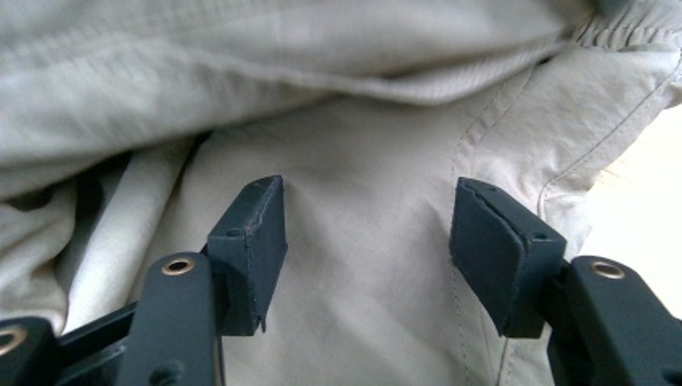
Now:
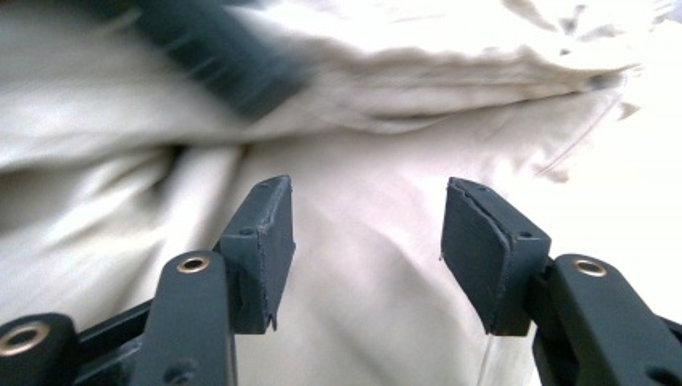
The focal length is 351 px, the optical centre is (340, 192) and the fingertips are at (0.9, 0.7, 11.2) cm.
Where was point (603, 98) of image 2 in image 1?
[642, 81]
